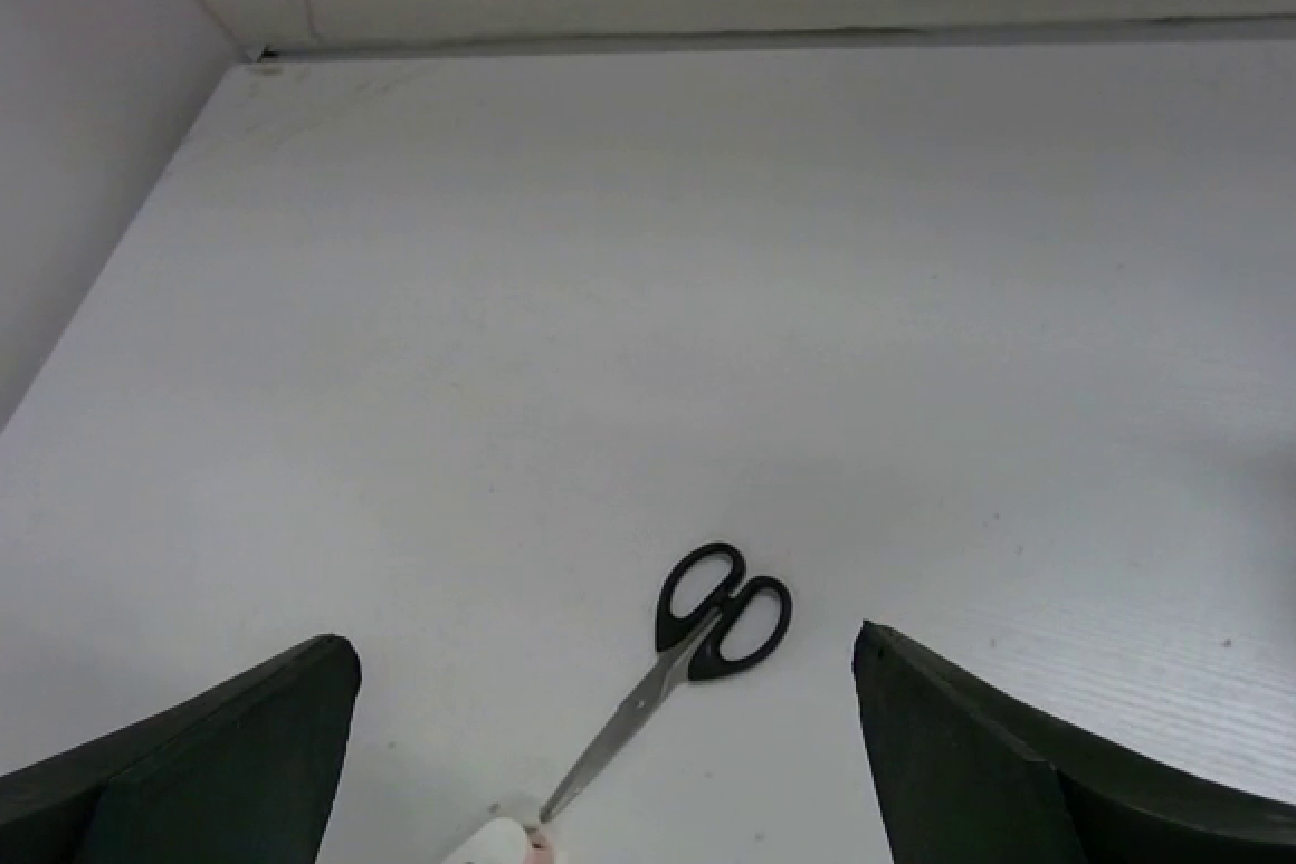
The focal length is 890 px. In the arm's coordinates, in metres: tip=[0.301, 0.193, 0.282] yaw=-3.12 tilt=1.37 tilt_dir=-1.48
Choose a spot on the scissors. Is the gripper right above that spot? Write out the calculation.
Scissors: pixel (687, 641)
Going straight down, the gripper lands at: (831, 851)
Offset right in the picture ≈ -0.056 m
Offset up in the picture ≈ 0.097 m
Picture right, in the arm's axes = (cos(yaw), sin(yaw)) = (cos(-3.12), sin(-3.12)) = (-1.000, -0.022)
Picture up, in the arm's axes = (-sin(yaw), cos(yaw)) = (0.022, -1.000)
Move = offset right · picture right + offset up · picture up = -0.056 · (-1.000, -0.022) + 0.097 · (0.022, -1.000) = (0.058, -0.096) m
Goal = tip + move = (0.301, 0.193) + (0.058, -0.096) = (0.359, 0.097) m
Distance to move = √(0.058² + (-0.096)²) = 0.112 m
Lined up (within 0.02 m)? 0.112 ≥ 0.02, so no
